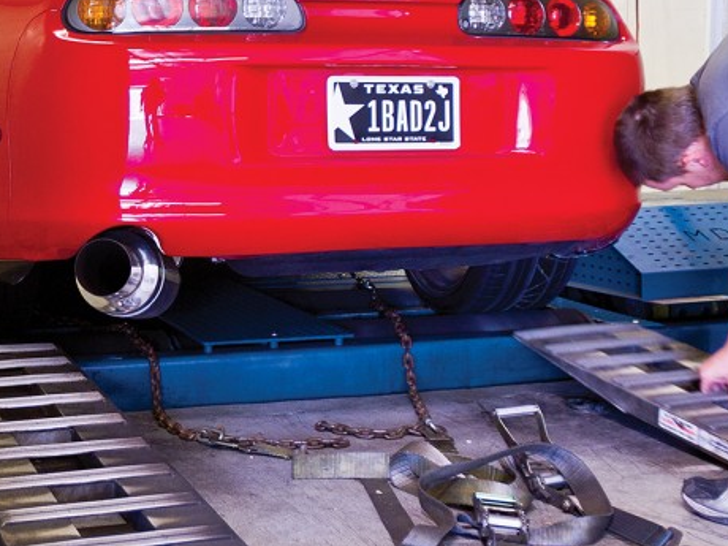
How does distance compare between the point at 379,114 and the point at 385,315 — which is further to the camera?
the point at 385,315

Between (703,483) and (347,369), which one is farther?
(347,369)

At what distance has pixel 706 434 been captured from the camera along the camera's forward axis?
3.14 metres

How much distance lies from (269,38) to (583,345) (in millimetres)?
1447

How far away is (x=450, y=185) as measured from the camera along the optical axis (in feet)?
9.53

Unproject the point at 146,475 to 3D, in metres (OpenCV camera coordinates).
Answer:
(-0.43, 0.40, 2.64)

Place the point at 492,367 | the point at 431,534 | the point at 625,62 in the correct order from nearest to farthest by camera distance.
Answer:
the point at 431,534 → the point at 625,62 → the point at 492,367

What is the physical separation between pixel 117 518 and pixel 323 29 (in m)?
1.07

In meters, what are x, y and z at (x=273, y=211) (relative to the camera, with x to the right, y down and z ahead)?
(-0.19, -0.13, 2.76)

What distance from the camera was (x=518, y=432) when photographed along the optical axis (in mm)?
3370

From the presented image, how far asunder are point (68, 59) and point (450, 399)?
158cm

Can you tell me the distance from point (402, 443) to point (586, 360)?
654mm

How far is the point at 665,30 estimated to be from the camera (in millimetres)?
7739

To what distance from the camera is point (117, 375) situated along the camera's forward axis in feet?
11.2

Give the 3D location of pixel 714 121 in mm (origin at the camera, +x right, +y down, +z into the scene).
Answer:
(730, -318, 2765)

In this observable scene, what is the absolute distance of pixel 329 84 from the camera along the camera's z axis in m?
2.77

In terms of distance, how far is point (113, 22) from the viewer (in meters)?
2.66

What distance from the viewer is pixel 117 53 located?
2637 millimetres

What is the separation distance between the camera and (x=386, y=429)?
3364mm

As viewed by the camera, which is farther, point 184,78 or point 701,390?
point 701,390

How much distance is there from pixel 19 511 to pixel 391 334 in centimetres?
151

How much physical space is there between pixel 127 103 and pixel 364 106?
510 millimetres

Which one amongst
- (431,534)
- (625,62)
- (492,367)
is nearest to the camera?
(431,534)
